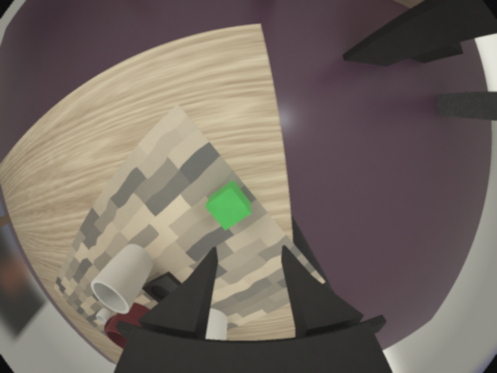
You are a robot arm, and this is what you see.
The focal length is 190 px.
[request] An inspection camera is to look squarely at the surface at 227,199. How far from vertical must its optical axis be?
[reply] about 0 degrees
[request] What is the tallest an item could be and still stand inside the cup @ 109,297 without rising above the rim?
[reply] about 85 millimetres
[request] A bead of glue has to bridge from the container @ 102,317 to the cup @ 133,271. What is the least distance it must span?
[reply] about 221 millimetres
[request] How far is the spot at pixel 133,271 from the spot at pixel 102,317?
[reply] about 277 millimetres
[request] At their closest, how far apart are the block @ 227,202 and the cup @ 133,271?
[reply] about 132 millimetres
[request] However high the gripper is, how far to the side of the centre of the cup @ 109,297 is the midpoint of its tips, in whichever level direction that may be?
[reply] about 187 millimetres
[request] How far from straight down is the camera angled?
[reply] about 15 degrees
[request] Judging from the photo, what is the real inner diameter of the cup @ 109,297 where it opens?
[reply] about 49 millimetres
